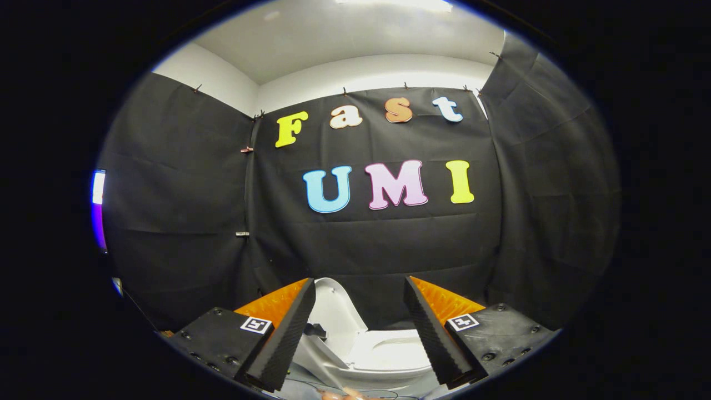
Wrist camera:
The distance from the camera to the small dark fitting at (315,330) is 0.341 m.
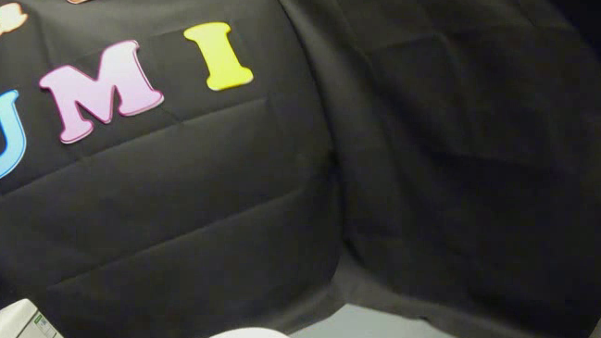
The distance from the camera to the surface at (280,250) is 1.070 m.
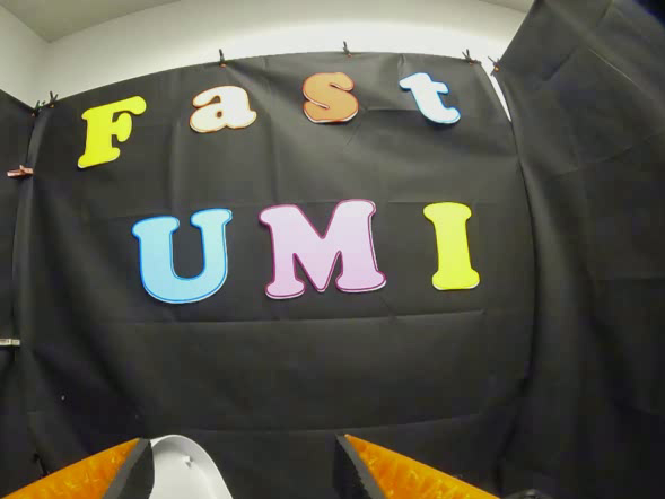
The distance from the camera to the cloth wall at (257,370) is 1.016 m.
